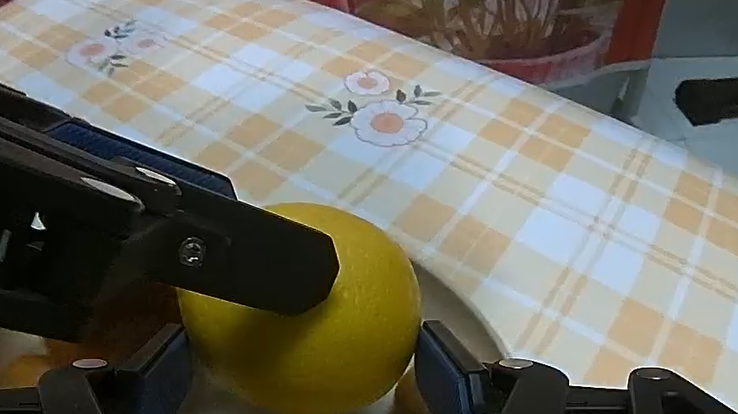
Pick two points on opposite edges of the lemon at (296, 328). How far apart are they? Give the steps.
Real size ~ 5.1 cm
Opposite edges: (227, 390), (395, 241)
Size in pixels = sqrt((395 - 227)**2 + (390 - 241)**2) = 225 px
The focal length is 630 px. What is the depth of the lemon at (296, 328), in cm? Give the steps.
Depth = focal length * real size / size in pixels = 630 * 5.1 / 225 = 14.3 cm
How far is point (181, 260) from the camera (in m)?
0.10
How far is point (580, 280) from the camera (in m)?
0.24
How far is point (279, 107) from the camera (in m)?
0.34
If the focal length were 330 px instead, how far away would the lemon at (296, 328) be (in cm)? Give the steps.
Depth = focal length * real size / size in pixels = 330 * 5.1 / 225 = 7.5 cm
